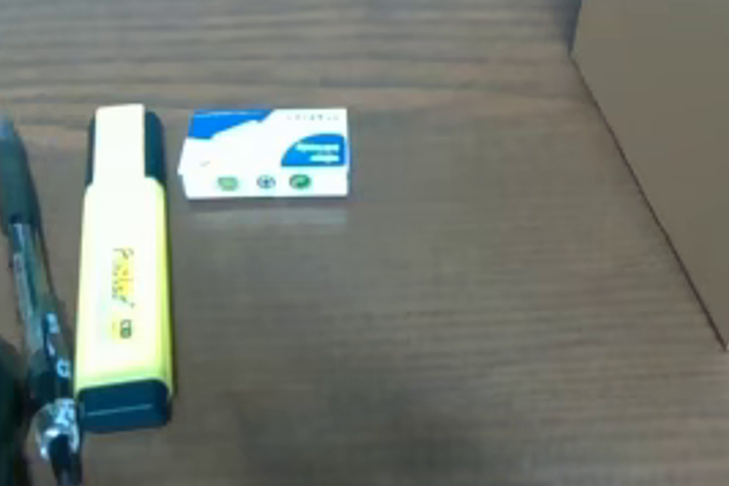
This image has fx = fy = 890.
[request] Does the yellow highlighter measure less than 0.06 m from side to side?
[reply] yep
